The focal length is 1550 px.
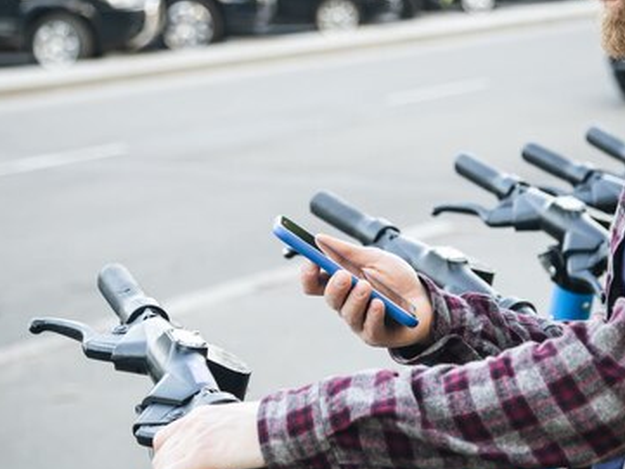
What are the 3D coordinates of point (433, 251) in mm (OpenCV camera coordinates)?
(170, 24, 2164)

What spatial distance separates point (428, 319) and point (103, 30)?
17066mm

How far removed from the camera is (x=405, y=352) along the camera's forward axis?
1.90 m

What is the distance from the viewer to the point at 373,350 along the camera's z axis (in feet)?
19.3

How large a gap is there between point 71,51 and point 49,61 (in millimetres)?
291

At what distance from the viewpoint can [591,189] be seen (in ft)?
9.16

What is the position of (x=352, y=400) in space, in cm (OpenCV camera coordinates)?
(4, 15, 144)

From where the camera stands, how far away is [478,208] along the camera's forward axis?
2.72m

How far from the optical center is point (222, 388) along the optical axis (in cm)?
173

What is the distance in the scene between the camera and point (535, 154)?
2.96 meters

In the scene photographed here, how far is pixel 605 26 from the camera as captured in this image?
1674 millimetres

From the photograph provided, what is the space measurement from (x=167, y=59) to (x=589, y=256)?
16016 millimetres

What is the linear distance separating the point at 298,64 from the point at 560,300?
1599 centimetres

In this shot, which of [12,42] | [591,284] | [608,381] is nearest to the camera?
[608,381]

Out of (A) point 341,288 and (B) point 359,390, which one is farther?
(A) point 341,288

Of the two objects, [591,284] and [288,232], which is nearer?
[288,232]

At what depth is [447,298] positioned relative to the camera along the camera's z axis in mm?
1911

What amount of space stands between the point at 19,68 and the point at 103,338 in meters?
17.2

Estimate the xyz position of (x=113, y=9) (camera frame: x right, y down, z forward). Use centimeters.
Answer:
(-237, -268, 1849)

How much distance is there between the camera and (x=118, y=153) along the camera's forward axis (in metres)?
11.6

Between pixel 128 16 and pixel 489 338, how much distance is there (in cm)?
1710

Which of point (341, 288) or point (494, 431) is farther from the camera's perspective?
point (341, 288)

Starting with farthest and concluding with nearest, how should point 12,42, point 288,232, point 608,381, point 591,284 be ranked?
point 12,42
point 591,284
point 288,232
point 608,381
